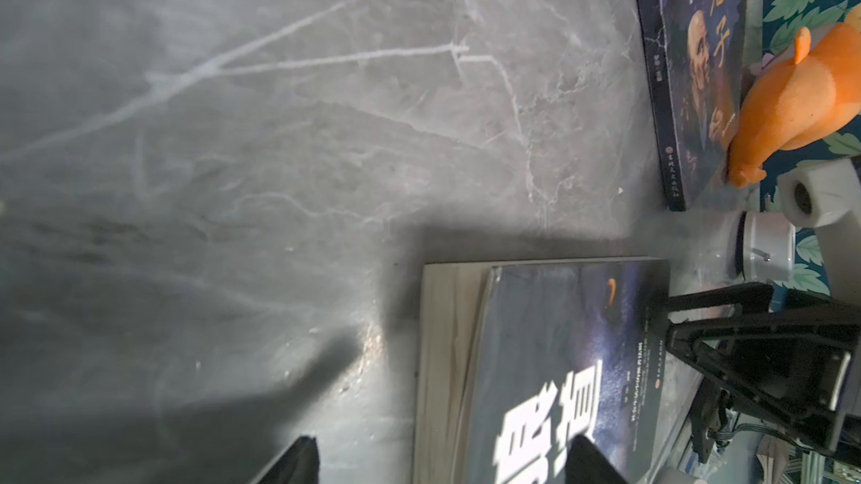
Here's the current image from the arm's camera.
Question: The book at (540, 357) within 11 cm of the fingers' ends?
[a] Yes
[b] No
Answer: a

